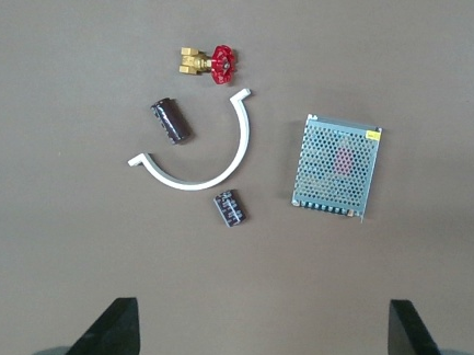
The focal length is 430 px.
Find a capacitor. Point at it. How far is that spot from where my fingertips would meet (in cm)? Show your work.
Where the fingertips would meet: at (263, 323), depth ≈ 16.4 cm
Capacitor: at (166, 111), depth ≈ 57.9 cm
Forward = object depth - fingertip depth = 57.9 - 16.4 = 41.5 cm
Right of the fingertips ≈ -15.8 cm
Down from the fingertips ≈ -13.2 cm
Straight-line distance = √(forward² + right² + down²) = √(41.5² + (-15.8)² + (-13.2)²) = 46.3 cm
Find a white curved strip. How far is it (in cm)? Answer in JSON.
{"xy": [145, 158], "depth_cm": 59.5}
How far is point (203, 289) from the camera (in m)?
0.639
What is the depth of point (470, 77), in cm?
57.2
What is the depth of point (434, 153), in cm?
58.9
